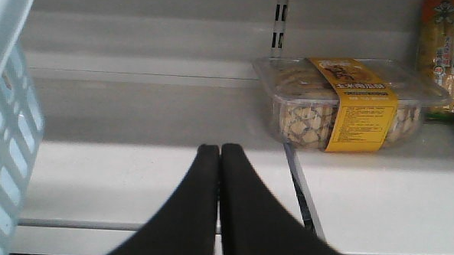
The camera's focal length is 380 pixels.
forward reach from the fingertips to the light blue basket located at x=9, y=123 (cm): 9.1
